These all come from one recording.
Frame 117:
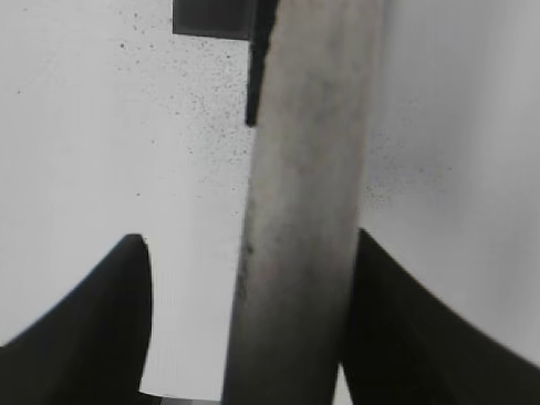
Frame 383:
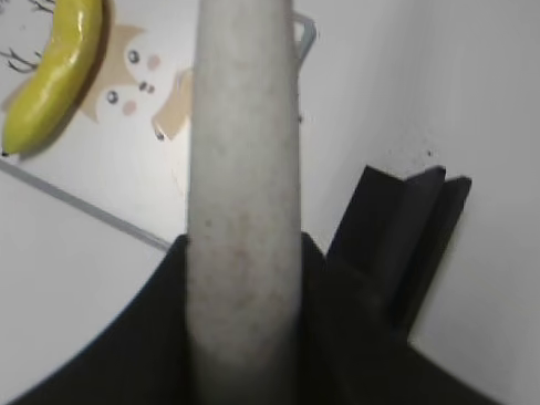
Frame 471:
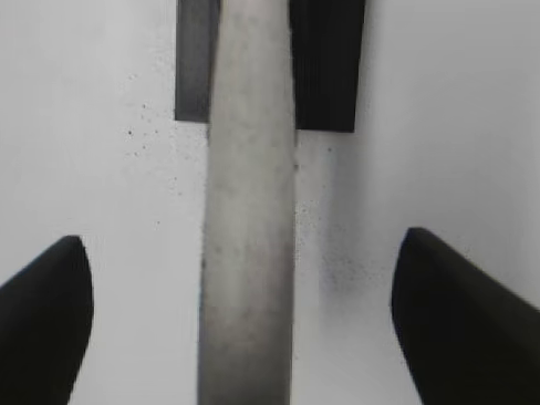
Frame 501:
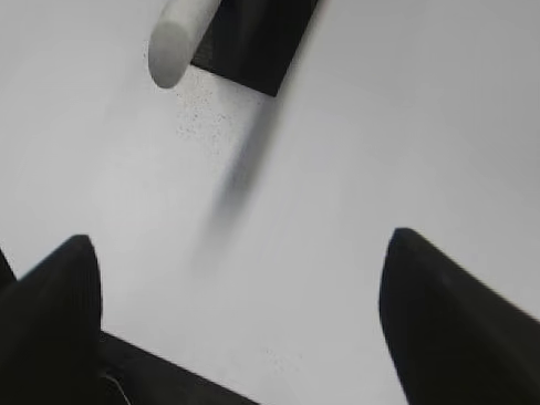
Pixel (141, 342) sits 32.4cm from the camera.
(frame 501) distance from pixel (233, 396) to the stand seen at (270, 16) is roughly 25.3cm
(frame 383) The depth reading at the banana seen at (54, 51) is 41.1cm.
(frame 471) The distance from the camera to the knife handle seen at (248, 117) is 9.4cm.
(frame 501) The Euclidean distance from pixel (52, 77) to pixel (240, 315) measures 20.6cm.
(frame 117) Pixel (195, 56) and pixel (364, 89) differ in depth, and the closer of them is pixel (364, 89).
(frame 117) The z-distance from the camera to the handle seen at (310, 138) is 7.4cm.
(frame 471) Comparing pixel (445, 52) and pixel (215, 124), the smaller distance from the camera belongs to pixel (215, 124).
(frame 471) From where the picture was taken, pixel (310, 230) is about 25.0cm away.
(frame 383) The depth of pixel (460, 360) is 41.8cm.
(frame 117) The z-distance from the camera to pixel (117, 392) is 9.3cm.
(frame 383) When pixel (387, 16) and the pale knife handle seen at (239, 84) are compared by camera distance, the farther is pixel (387, 16).
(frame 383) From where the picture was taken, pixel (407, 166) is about 42.4cm away.
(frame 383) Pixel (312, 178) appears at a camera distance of 42.9cm.
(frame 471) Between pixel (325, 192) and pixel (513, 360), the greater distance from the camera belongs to pixel (325, 192).
